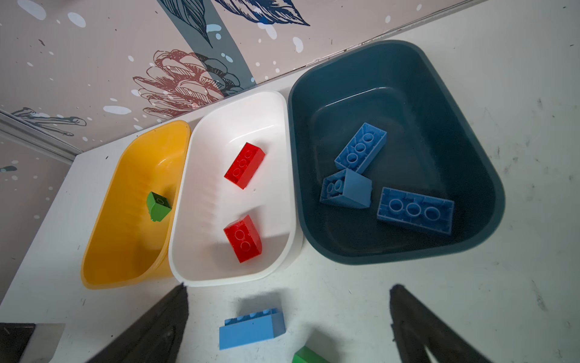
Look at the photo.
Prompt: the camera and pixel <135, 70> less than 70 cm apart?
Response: Yes.

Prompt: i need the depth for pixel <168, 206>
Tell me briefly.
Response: 35.7 cm or so.

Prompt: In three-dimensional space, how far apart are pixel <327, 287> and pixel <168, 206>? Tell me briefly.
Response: 29.3 cm

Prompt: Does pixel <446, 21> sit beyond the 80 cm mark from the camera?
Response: No.

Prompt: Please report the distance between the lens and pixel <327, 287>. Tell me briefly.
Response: I'd say 22.7 cm.

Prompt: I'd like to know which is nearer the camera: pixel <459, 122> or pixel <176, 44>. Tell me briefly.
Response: The nearer one is pixel <459, 122>.

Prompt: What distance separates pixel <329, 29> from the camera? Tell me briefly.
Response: The camera is 37.7 cm from pixel <329, 29>.

